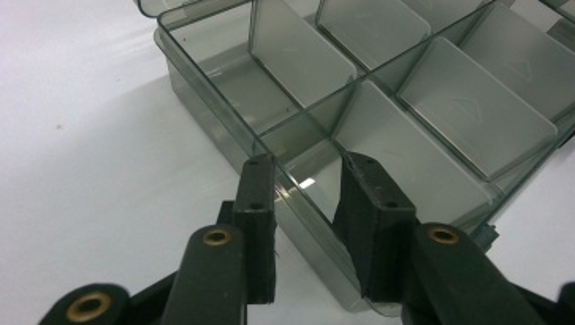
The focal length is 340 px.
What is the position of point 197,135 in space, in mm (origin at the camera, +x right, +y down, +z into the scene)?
(-41, -12, 155)

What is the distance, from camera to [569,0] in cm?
18.9

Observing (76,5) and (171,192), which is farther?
(76,5)

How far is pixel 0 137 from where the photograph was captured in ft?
0.454

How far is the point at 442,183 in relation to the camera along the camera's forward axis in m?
0.124

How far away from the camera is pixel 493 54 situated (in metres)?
0.180

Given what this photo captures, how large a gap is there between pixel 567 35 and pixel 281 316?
0.692 ft

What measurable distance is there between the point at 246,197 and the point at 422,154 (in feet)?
0.252

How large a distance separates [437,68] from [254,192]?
12.0cm

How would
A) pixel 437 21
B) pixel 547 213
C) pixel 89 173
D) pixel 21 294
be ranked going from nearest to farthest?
pixel 21 294
pixel 89 173
pixel 547 213
pixel 437 21

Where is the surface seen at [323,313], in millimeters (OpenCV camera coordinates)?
(13, 56, 127)

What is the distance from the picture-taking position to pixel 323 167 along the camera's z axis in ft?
0.513

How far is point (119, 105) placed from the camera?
0.156m

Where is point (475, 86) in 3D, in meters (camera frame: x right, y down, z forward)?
(0.081, -0.033, 0.148)

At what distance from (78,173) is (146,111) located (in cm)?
4.0

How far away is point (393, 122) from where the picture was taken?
12.8 centimetres

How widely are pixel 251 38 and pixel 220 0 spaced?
33mm

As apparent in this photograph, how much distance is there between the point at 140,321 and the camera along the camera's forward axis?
0.062m

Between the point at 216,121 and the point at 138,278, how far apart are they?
2.56 inches

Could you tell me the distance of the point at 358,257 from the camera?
0.082 metres

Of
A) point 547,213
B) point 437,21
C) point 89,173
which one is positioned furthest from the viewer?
point 437,21

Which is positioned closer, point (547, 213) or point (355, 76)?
point (355, 76)

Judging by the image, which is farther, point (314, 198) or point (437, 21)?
point (437, 21)
